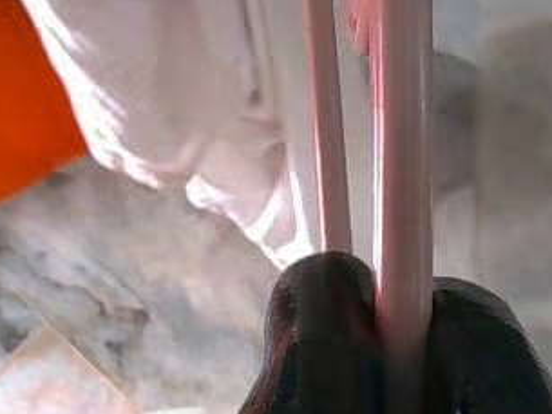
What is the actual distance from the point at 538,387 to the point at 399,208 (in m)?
0.022

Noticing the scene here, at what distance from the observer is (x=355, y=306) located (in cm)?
7.3

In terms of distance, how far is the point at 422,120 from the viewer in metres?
0.073

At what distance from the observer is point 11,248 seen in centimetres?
98.3

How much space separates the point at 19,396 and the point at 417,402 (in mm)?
869

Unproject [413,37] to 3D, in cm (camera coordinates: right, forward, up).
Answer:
(1.4, 7.3, 1.7)

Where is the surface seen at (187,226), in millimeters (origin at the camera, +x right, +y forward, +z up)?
(-108, 923, -26)

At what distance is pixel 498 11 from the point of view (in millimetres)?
994

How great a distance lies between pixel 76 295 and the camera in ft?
2.997

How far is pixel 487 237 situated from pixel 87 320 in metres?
0.483

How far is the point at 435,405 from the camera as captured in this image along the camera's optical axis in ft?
0.223

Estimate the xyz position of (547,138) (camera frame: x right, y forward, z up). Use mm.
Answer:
(333, 877, 84)

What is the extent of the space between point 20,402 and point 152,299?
190 millimetres

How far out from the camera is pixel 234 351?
810mm

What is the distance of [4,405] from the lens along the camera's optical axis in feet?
2.815

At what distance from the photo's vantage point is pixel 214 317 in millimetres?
841
